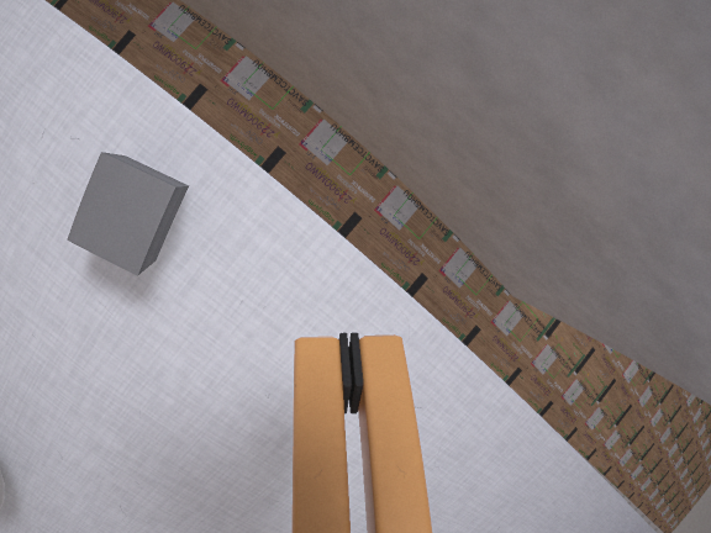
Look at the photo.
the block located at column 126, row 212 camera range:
134 mm
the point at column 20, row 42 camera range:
128 mm
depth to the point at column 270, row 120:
1044 mm
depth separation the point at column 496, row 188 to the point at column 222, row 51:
280 mm
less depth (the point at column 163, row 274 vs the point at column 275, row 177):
the point at column 163, row 274
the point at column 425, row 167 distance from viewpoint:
892 mm
